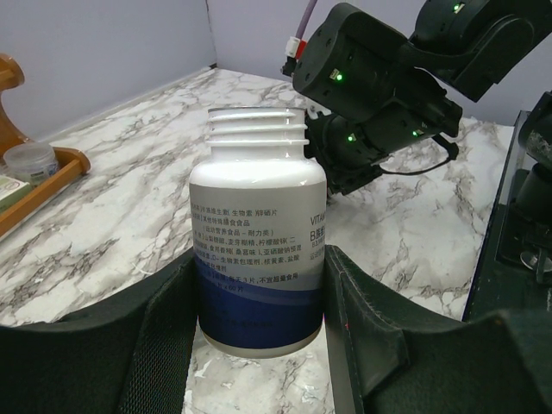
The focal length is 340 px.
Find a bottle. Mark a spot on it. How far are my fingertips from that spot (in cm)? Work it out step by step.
Where the fingertips would meet: at (262, 253), depth ≈ 14.9 cm
Bottle: at (257, 196), depth ≈ 10.2 cm
Forward = object depth - fingertip depth = 10.2 - 14.9 = -4.7 cm
Right of the fingertips ≈ 0.1 cm
Down from the fingertips ≈ -2.3 cm
Distance = √(forward² + right² + down²) = √((-4.7)² + 0.1² + (-2.3)²) = 5.2 cm
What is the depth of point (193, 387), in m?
0.277
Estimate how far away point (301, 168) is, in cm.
10.8
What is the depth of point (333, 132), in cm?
33.5
